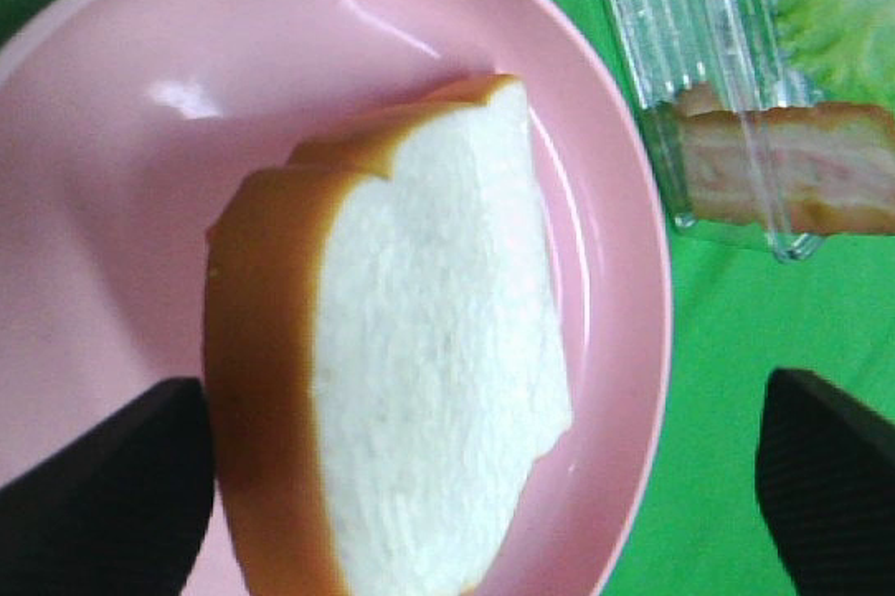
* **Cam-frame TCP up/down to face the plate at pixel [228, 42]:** up
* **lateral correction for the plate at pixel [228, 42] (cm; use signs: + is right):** -5.6
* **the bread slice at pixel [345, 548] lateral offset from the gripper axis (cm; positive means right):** -1.9
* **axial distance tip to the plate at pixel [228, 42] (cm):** 8.6
